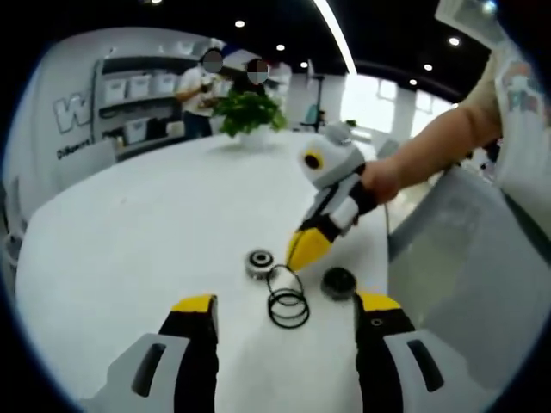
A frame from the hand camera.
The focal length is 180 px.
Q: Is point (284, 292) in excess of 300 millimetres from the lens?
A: Nope
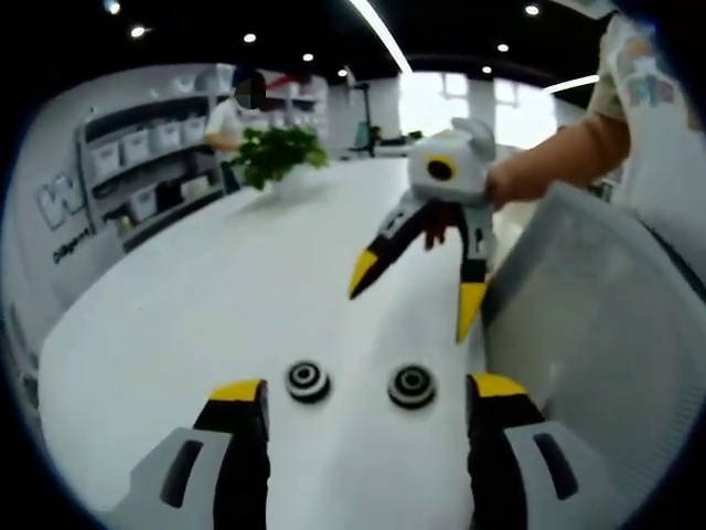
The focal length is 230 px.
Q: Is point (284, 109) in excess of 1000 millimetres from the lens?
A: Yep
